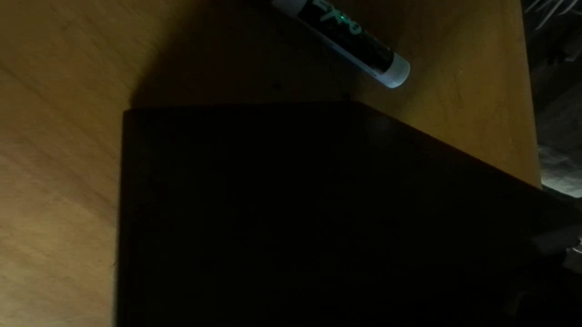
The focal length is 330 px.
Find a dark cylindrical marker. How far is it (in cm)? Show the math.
Location: (328, 22)
Endpoints: (333, 47), (352, 21)
Size in pixels = √((352 - 333)² + (47 - 21)²) = 32 px
Physical size ≈ 1.6 cm
Distance = focal length · physical size / size in pixels = 330 · 1.6 / 32 = 16.5 cm
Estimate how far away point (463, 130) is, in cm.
26.8
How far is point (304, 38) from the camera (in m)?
0.183
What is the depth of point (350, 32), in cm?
17.4
